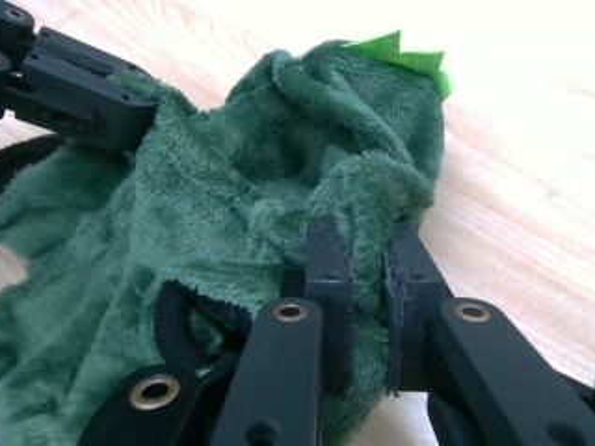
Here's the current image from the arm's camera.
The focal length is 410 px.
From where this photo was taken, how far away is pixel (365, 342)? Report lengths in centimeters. 8.4 cm.
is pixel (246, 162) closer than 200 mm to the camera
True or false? True.
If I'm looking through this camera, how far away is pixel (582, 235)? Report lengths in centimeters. 14.6 cm.
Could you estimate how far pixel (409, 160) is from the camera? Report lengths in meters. 0.102 m.
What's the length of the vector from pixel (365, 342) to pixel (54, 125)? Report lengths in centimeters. 12.3 cm.
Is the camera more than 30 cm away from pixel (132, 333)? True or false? False.
